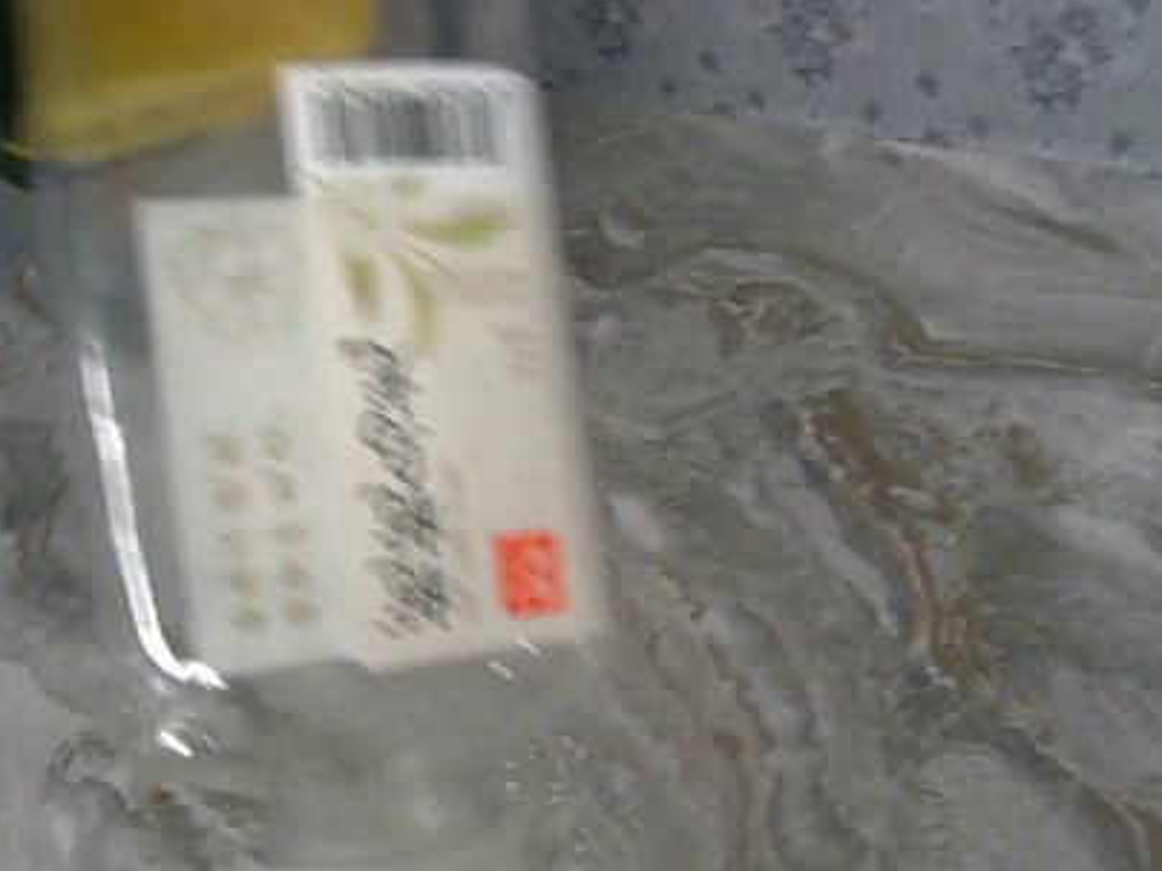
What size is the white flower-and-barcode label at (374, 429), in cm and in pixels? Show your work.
Real size ≈ 7.9 cm
Edge pixels: (331, 68), (403, 665)
Size in pixels = √((403 - 331)² + (665 - 68)²) = 601 px
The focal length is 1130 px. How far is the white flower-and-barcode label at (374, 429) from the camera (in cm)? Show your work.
Distance = focal length · real size / size in pixels = 1130 · 7.9 / 601 = 14.9 cm
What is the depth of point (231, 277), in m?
0.149
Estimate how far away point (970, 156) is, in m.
0.504
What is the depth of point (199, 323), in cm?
14.9
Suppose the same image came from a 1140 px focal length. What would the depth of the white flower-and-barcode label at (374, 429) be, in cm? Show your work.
Distance = focal length · real size / size in pixels = 1140 · 7.9 / 601 = 15.0 cm
